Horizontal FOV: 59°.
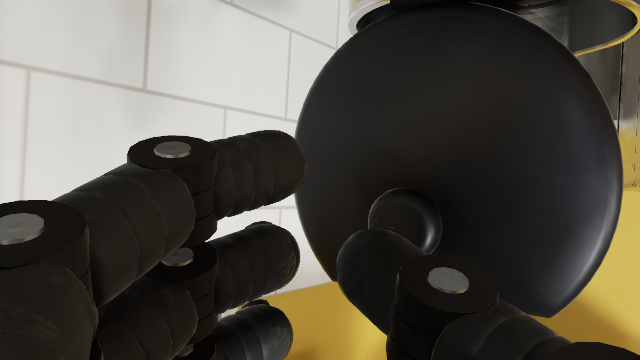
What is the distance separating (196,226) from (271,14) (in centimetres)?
39.1

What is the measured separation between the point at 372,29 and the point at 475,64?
0.134 ft

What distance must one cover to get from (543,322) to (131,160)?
1124 millimetres

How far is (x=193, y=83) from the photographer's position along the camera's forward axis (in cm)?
39.8

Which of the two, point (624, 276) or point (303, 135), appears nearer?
point (303, 135)

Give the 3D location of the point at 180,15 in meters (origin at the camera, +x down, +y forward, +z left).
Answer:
(-0.111, 0.385, 0.094)

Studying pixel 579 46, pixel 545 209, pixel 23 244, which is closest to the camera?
pixel 23 244

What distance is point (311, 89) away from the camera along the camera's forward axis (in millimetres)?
218

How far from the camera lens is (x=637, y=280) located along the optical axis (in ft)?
3.296

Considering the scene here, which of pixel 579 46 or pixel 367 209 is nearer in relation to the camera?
pixel 367 209

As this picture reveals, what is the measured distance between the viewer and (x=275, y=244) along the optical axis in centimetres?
12.4

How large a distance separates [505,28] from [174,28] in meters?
0.263

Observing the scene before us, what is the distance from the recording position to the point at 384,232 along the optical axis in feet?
0.416

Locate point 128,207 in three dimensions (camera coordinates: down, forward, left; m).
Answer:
(0.004, 0.087, 0.029)

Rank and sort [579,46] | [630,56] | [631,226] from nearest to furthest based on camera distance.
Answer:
[579,46] → [630,56] → [631,226]

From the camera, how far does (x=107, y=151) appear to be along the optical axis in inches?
13.48

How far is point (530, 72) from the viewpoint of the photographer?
17.1cm

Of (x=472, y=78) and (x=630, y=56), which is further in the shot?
(x=630, y=56)

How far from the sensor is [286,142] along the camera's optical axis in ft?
0.381

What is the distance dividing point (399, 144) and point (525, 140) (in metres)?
0.041

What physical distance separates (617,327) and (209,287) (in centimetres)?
109.0

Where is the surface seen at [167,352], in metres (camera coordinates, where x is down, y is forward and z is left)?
(0.031, 0.101, 0.027)

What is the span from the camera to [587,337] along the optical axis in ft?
3.429
